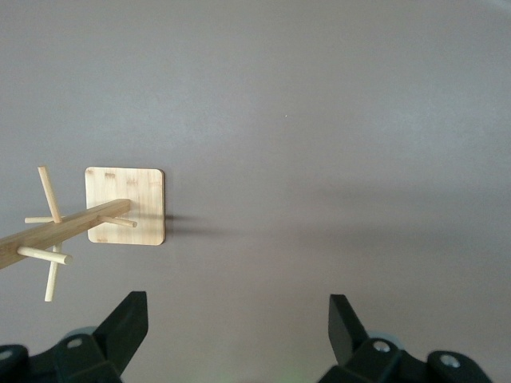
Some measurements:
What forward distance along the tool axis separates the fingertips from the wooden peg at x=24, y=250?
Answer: That'd be 6.8 inches.
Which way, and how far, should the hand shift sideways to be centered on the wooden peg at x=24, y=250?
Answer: It's 9.8 inches to the left.
